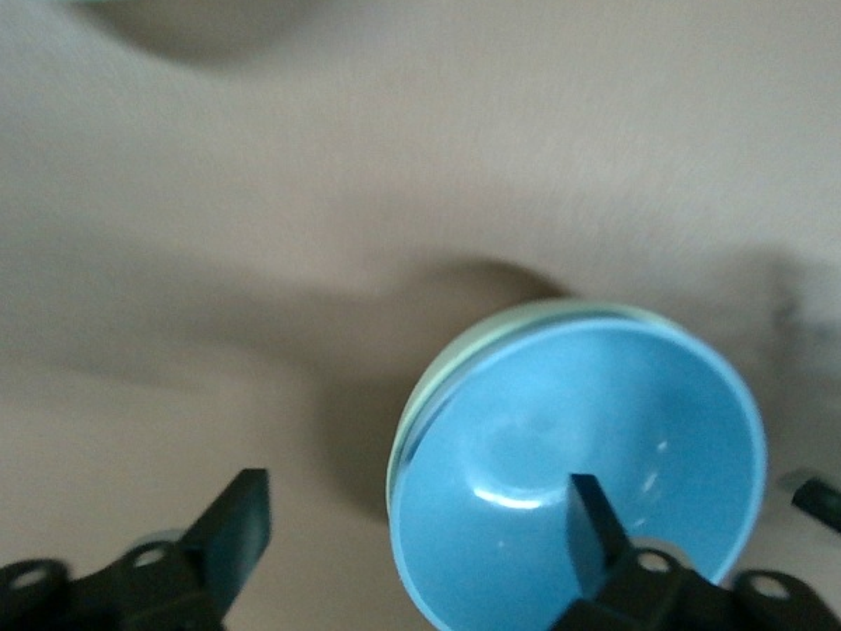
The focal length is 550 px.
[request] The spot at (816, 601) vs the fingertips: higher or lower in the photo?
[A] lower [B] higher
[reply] A
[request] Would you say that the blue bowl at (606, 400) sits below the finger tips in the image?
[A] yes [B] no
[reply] B
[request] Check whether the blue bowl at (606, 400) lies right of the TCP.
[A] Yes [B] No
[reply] A
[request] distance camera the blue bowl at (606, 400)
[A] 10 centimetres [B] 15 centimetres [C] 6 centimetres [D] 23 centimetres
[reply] D
